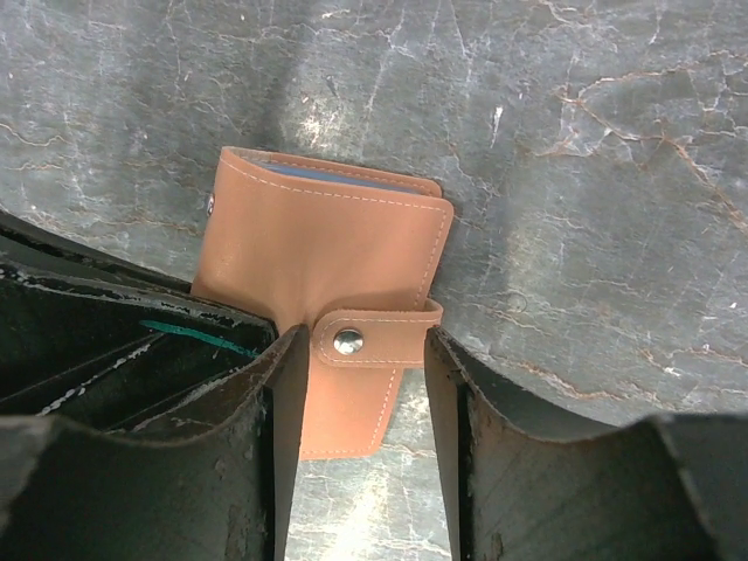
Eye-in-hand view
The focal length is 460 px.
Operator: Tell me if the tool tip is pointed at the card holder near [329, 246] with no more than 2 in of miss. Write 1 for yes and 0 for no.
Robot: 1
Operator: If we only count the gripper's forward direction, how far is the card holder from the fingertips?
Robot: 0.6 in
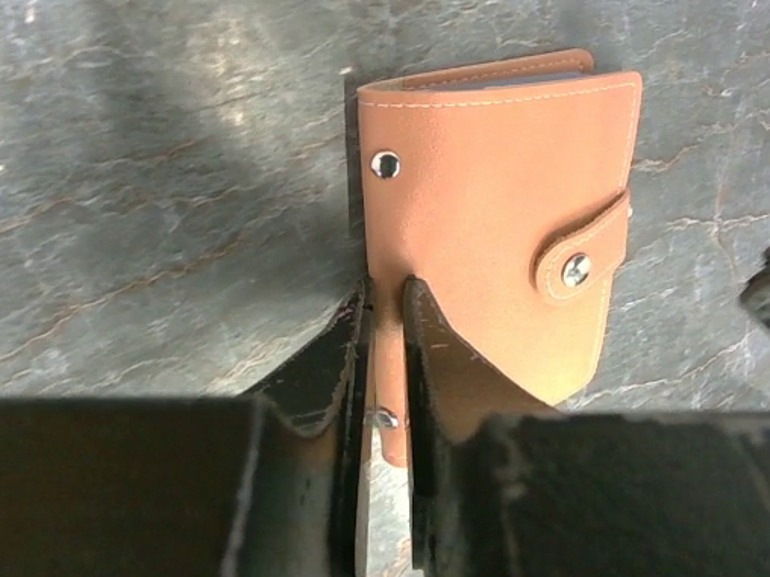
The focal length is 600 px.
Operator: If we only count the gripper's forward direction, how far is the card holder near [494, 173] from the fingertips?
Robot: 0.7 in
